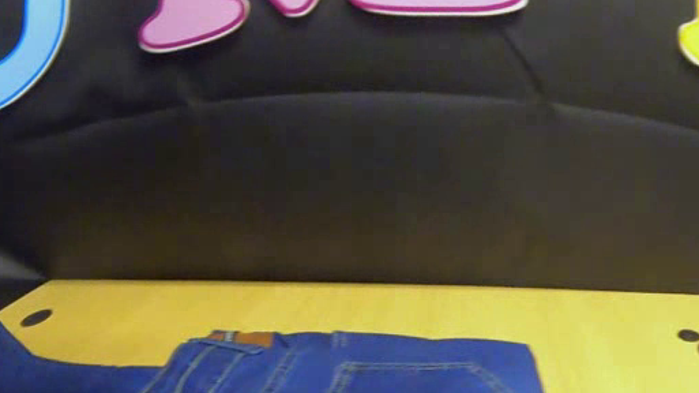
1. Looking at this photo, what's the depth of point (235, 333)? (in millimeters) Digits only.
372
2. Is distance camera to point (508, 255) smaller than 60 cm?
yep
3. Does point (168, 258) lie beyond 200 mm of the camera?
yep
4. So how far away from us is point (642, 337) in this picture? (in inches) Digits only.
13
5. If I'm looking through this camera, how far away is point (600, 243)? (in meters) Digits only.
0.41
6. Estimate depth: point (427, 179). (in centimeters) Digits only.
43
